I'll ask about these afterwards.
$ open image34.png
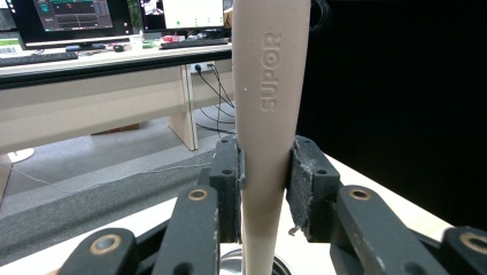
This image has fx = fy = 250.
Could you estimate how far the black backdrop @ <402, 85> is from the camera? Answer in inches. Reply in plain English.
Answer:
Relative to the camera, the black backdrop @ <402, 85> sits at a depth of 36.1 inches.
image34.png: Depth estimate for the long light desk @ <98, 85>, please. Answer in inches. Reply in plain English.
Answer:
Seen from the camera, the long light desk @ <98, 85> lies at a depth of 57.3 inches.
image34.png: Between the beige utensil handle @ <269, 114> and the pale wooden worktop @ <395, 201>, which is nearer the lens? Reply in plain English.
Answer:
In the depth comparison of the pale wooden worktop @ <395, 201> and the beige utensil handle @ <269, 114>, the closer one is the beige utensil handle.
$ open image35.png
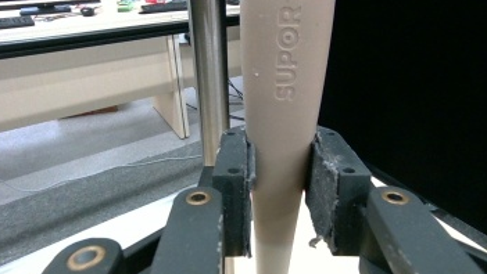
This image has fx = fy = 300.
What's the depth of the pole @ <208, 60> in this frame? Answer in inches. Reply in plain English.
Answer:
Along the camera's viewing axis, the pole @ <208, 60> is 6.1 inches out.
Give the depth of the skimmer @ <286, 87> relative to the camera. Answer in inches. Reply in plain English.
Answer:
The skimmer @ <286, 87> has a depth from the camera of 3.3 inches.
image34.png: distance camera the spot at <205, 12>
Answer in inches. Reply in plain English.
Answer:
As far as I can tell, the spot at <205, 12> is 76.4 inches from the camera.
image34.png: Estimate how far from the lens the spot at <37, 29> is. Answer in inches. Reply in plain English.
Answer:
The camera is separated from the spot at <37, 29> by 60.4 inches.
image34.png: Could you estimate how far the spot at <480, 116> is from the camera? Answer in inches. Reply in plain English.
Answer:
The camera is separated from the spot at <480, 116> by 29.7 inches.
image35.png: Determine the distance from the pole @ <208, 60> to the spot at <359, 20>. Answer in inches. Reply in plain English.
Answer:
The pole @ <208, 60> and the spot at <359, 20> are 38.6 inches apart.
